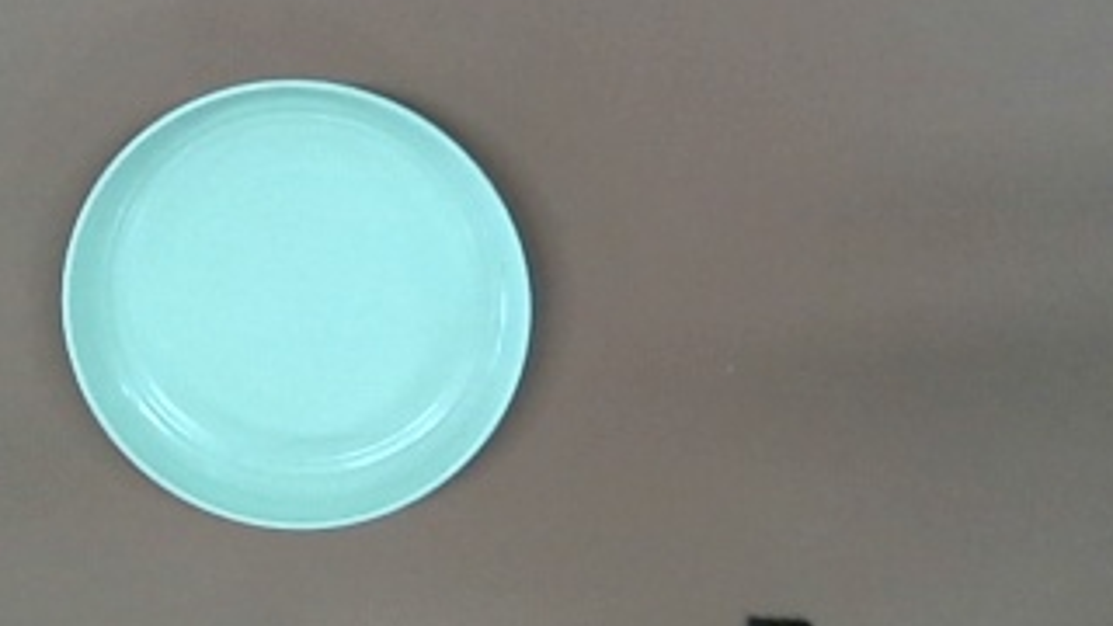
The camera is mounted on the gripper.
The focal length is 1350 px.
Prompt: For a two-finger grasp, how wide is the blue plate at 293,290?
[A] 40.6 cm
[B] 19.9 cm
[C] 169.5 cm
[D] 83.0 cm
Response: [B] 19.9 cm

